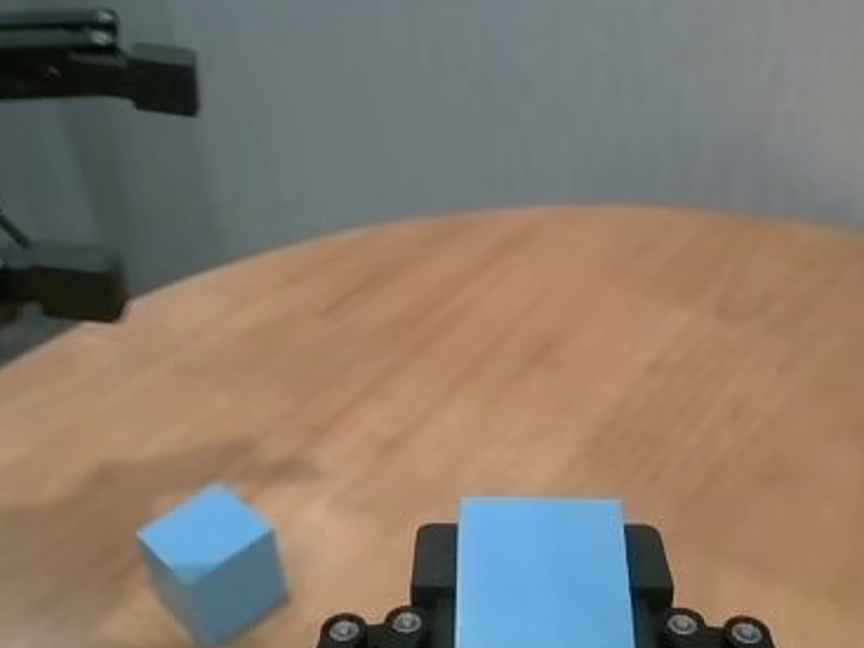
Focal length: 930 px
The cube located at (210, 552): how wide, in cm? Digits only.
3.9
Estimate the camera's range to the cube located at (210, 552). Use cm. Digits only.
27.1
